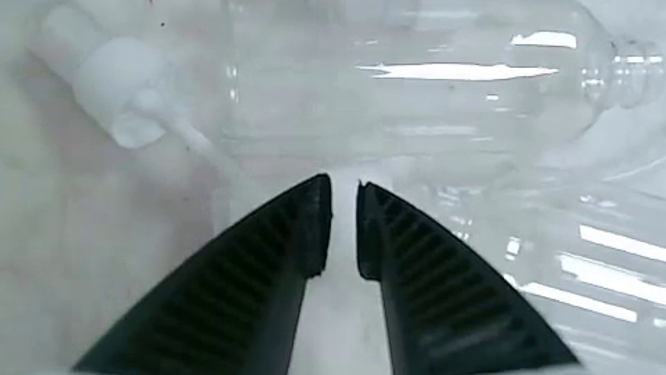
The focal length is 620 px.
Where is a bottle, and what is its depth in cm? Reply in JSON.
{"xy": [339, 74], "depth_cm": 18.0}
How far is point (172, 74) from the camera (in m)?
0.170
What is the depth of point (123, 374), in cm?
8.1
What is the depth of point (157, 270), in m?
0.152
